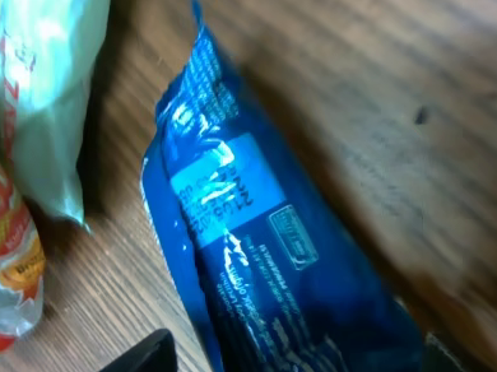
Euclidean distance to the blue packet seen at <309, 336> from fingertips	0.5 centimeters.
